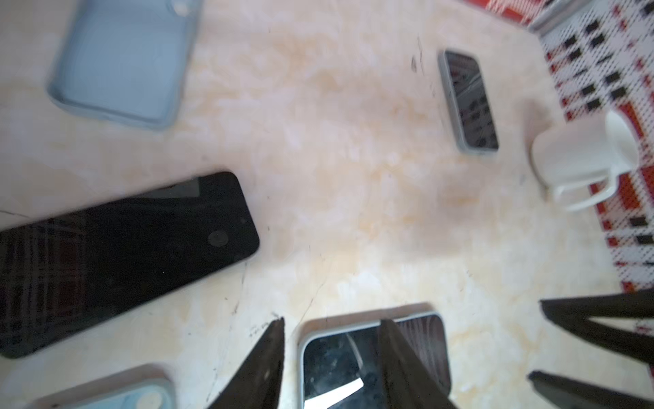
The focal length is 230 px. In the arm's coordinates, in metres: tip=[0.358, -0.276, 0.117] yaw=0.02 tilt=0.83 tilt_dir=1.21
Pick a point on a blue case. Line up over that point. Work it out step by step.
Blue case: pixel (126, 51)
Where the gripper would land: (281, 306)
Offset right in the picture ≈ -0.134 m
Offset up in the picture ≈ 0.182 m
Picture right, in the arm's axes = (cos(yaw), sin(yaw)) = (cos(0.02), sin(0.02)) = (1.000, 0.020)
Picture up, in the arm's axes = (-sin(yaw), cos(yaw)) = (-0.020, 1.000)
Move = offset right × picture right + offset up × picture up = -0.134 × (1.000, 0.020) + 0.182 × (-0.020, 1.000) = (-0.138, 0.179) m
Goal = tip + move = (0.358, -0.276) + (-0.138, 0.179) = (0.220, -0.097) m
Distance to move = √((-0.138)² + 0.179²) = 0.226 m
Lined up before moving (within 0.02 m)? 0.226 ≥ 0.02, so no
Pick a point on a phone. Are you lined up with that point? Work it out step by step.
Phone: pixel (473, 125)
Where the gripper would land: (281, 306)
Offset right in the picture ≈ 0.249 m
Offset up in the picture ≈ 0.205 m
Picture right, in the arm's axes = (cos(yaw), sin(yaw)) = (cos(0.02), sin(0.02)) = (1.000, 0.020)
Picture up, in the arm's axes = (-sin(yaw), cos(yaw)) = (-0.020, 1.000)
Move = offset right × picture right + offset up × picture up = 0.249 × (1.000, 0.020) + 0.205 × (-0.020, 1.000) = (0.245, 0.210) m
Goal = tip + move = (0.358, -0.276) + (0.245, 0.210) = (0.603, -0.066) m
Distance to move = √(0.245² + 0.210²) = 0.323 m
Lined up (within 0.02 m)? 0.323 ≥ 0.02, so no
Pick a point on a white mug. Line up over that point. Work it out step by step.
White mug: pixel (584, 152)
Where the gripper would land: (281, 306)
Offset right in the picture ≈ 0.388 m
Offset up in the picture ≈ 0.168 m
Picture right, in the arm's axes = (cos(yaw), sin(yaw)) = (cos(0.02), sin(0.02)) = (1.000, 0.020)
Picture up, in the arm's axes = (-sin(yaw), cos(yaw)) = (-0.020, 1.000)
Move = offset right × picture right + offset up × picture up = 0.388 × (1.000, 0.020) + 0.168 × (-0.020, 1.000) = (0.385, 0.176) m
Goal = tip + move = (0.358, -0.276) + (0.385, 0.176) = (0.743, -0.100) m
Distance to move = √(0.385² + 0.176²) = 0.423 m
Lined up before moving (within 0.02 m)? 0.423 ≥ 0.02, so no
